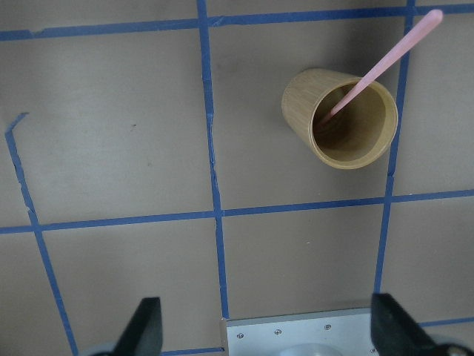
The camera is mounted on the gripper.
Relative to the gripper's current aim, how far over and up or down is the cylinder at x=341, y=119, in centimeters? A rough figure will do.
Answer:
Right 11 cm, up 10 cm.
